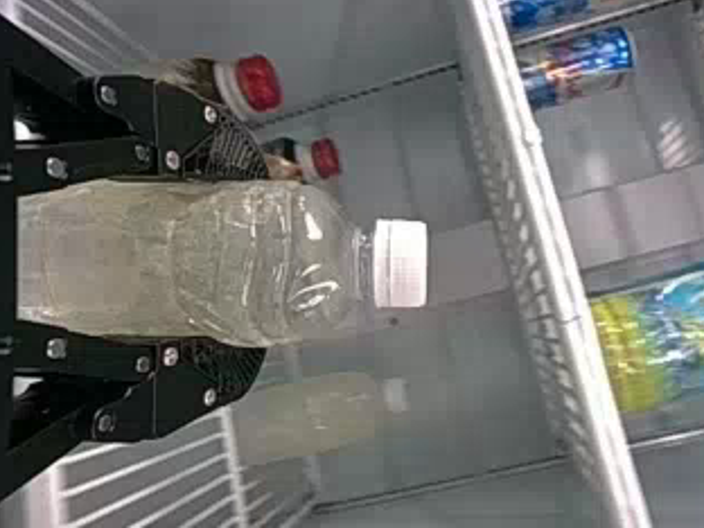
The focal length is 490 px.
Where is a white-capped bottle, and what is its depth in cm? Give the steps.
Position in the image: (247, 262)
Endpoints: (222, 183), (222, 339)
Span in pixels = 339 - 183 = 156 px
Physical span ≈ 4.7 cm
Distance from the camera = focal length * physical span / span in pixels = 490 * 4.7 / 156 = 14.8 cm
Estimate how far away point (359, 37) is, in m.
0.505
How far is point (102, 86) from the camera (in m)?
0.114
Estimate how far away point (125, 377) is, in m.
0.120
